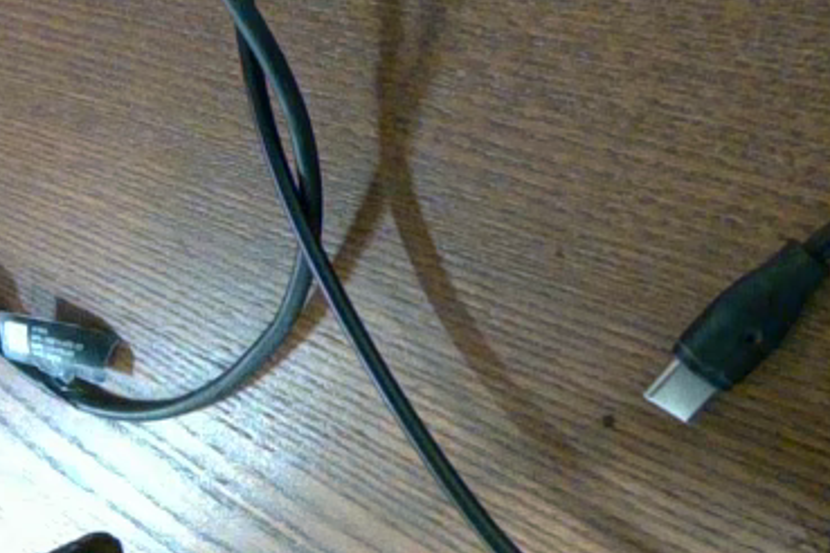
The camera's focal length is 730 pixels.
> Length of the small plug located at <743, 324>? Roughly is fine.
3 centimetres.
